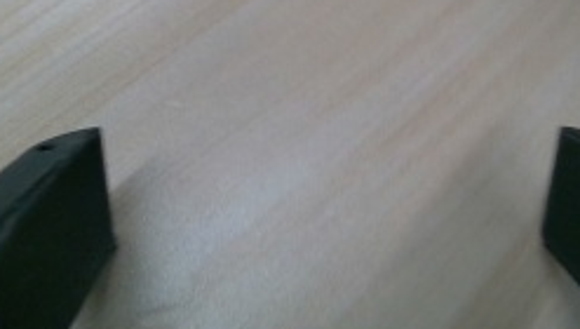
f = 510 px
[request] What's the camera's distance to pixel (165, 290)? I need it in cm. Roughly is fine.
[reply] Maybe 10 centimeters.
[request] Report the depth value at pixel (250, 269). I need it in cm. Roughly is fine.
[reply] I'd say 10 centimeters.
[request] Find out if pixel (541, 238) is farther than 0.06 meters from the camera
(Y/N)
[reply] Y
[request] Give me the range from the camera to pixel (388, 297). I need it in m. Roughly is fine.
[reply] 0.10 meters.
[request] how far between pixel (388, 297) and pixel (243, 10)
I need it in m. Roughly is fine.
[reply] roughly 0.07 meters
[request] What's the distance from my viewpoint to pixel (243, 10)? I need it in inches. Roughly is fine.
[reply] Maybe 5 inches.
